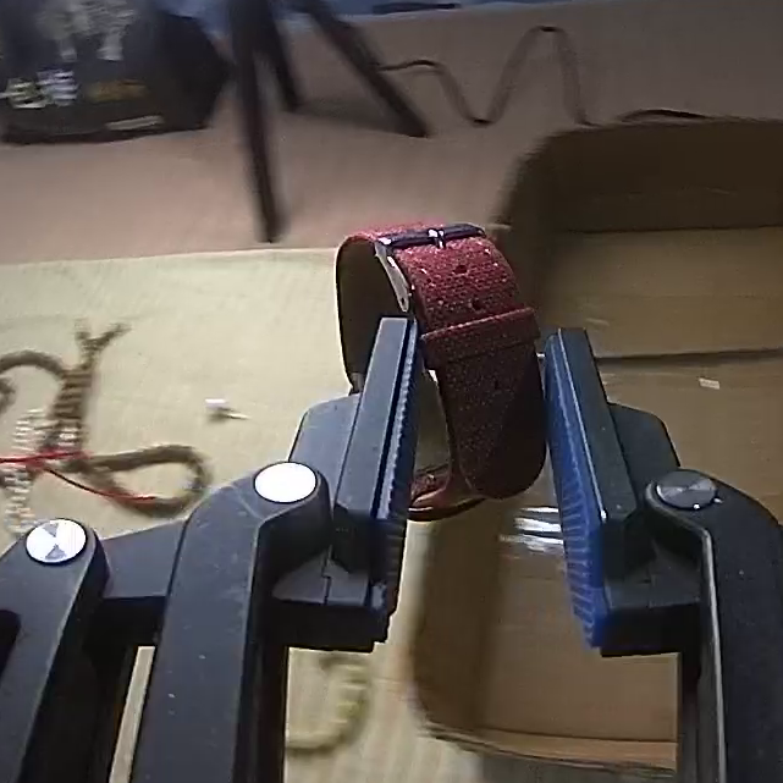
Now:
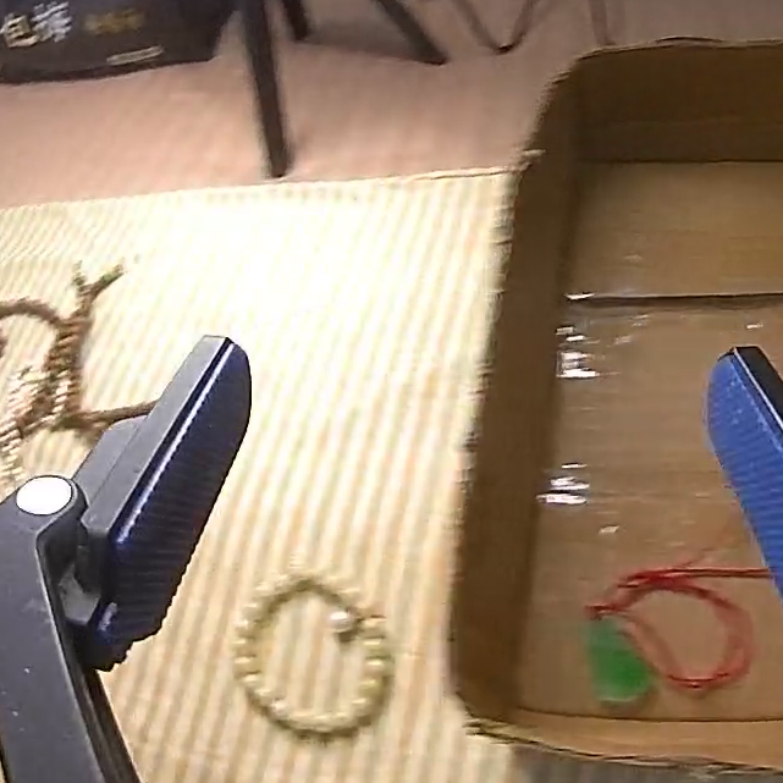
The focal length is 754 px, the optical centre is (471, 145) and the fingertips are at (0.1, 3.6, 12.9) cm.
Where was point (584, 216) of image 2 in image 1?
[551, 283]
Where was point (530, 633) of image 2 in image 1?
[495, 659]
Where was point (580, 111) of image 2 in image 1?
[548, 186]
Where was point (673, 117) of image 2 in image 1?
[636, 190]
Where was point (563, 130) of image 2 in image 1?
[531, 203]
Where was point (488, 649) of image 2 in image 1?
[455, 673]
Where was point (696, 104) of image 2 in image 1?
[658, 177]
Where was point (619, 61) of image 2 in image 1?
[584, 140]
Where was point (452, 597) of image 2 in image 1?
[422, 627]
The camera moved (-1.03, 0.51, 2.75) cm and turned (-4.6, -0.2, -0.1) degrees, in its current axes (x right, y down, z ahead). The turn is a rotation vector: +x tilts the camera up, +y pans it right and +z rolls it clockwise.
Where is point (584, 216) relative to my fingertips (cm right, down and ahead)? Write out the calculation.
Match in image 1: (551, 283)
Lens distortion: small
With the camera's turn undone = (551, 283) rotated by (4.6, 0.2, 0.1) degrees = (553, 221)
Disparity in x = 553 − 584 = -31 px
Pixels from centre = 553 − 471 = 82 px
Depth = (focal length × move right − pixels from centre × move ahead) ÷ disparity = (754 × (-1.03) − 82 × 2.75) ÷ (-31) = (-776.62 − 225.5) ÷ (-31) = -1002.12 ÷ (-31) = 32.3 cm
Right of the camera = (x − centre x) × depth ÷ focal length = (584 − 471) × 32.3 ÷ 754 = 4.8 cm
Down from the camera = (y − centre y) × depth ÷ focal length = (216 − 145) × 32.3 ÷ 754 = 3.0 cm
From the fingertips = (right, down, depth) − fingertips = (4.8, 3.0, 32.3) − (0.1, 3.6, 12.9) = (4.7, -0.6, 19.4) cm
Is that point where the fingertips would close? no
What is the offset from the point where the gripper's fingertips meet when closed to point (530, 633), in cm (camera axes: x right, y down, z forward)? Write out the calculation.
Match in image 1: (495, 659)
Lens distortion: too large to triangulate
Depth ≈ 20.3 cm
Right of the camera ≈ 1.9 cm
Down from the camera ≈ 15.5 cm
From the fingertips = (right, down, depth) − fingertips = (1.9, 15.5, 20.3) − (0.1, 3.6, 12.9) = (1.8, 11.9, 7.4) cm
Is that point where the fingertips would close? no
